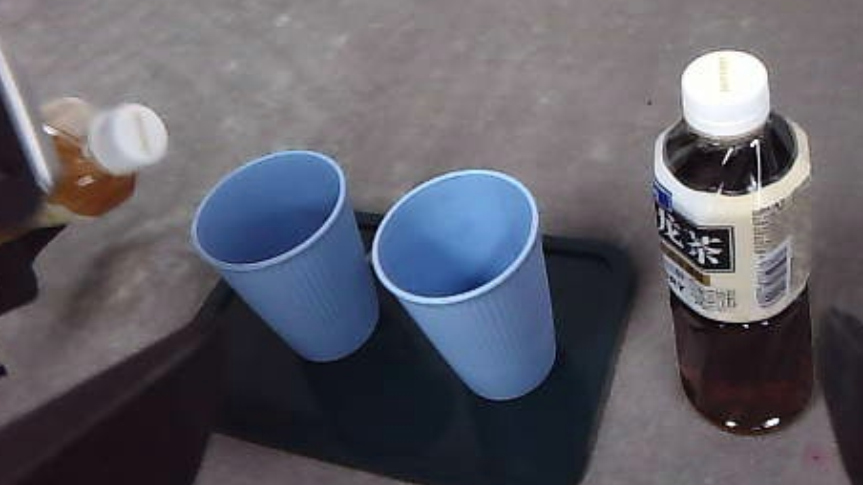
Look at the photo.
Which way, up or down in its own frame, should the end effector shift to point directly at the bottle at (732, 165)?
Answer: Down.
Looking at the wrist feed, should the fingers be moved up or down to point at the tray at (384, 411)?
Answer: Down.
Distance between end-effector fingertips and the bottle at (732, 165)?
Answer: 206 mm.
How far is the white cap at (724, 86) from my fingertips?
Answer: 202 mm.
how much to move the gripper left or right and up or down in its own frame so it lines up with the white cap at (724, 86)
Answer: 72 mm right, then 24 mm down.
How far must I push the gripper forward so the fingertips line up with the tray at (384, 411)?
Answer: 280 mm.
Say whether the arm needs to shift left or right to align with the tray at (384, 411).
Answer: Left.
